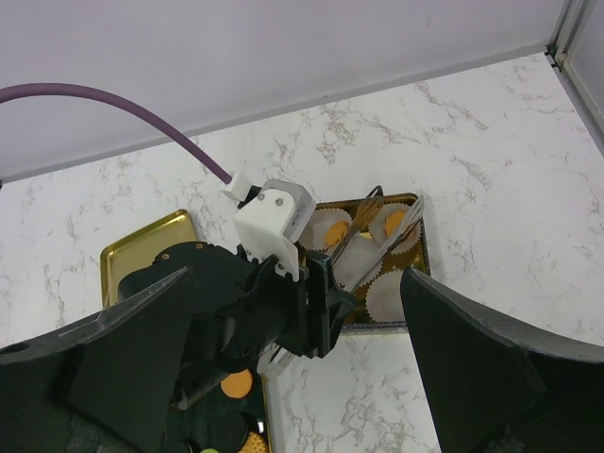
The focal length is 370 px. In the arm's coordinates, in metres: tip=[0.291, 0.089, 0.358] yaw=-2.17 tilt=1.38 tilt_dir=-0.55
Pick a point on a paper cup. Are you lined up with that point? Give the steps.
Paper cup: pixel (311, 240)
Where the gripper would land if lowered vertically: (378, 379)
Offset right in the image: about -0.073 m
Offset up in the image: about 0.190 m
Image right, in the arm's axes = (cos(yaw), sin(yaw)) = (cos(-2.17), sin(-2.17)) = (-0.564, -0.826)
Image up, in the arm's axes = (-sin(yaw), cos(yaw)) = (0.826, -0.564)
Move = offset right * image right + offset up * image up = -0.073 * (-0.564, -0.826) + 0.190 * (0.826, -0.564) = (0.198, -0.047) m
Target = tip + move = (0.291, 0.089) + (0.198, -0.047) = (0.489, 0.042) m
Distance to move = sqrt(0.198^2 + (-0.047)^2) = 0.204 m
Lined up (within 0.02 m)? 0.204 >= 0.02, so no
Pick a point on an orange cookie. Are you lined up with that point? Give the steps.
Orange cookie: pixel (393, 221)
Where the gripper would land if lowered vertically: (378, 379)
Offset right in the image: about 0.044 m
Offset up in the image: about 0.191 m
Image right, in the arm's axes = (cos(yaw), sin(yaw)) = (cos(-2.17), sin(-2.17)) = (-0.564, -0.826)
Image up, in the arm's axes = (-sin(yaw), cos(yaw)) = (0.826, -0.564)
Move = offset right * image right + offset up * image up = 0.044 * (-0.564, -0.826) + 0.191 * (0.826, -0.564) = (0.133, -0.144) m
Target = tip + move = (0.291, 0.089) + (0.133, -0.144) = (0.424, -0.055) m
Distance to move = sqrt(0.133^2 + (-0.144)^2) = 0.196 m
Lined up (within 0.02 m)? 0.196 >= 0.02, so no
